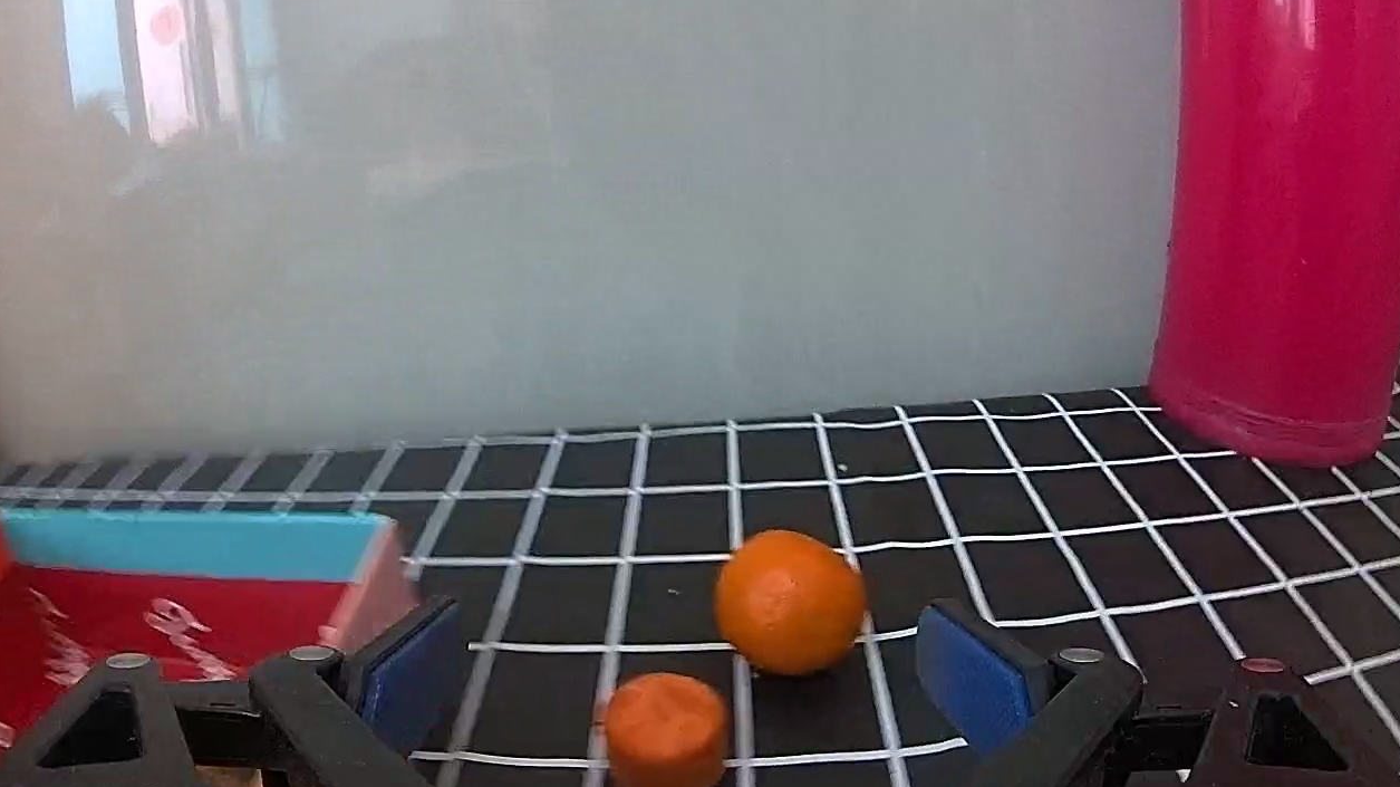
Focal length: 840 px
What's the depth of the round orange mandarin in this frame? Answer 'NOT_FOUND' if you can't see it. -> Approx. 21.1 centimetres
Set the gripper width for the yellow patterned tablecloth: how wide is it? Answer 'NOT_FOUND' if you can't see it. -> NOT_FOUND
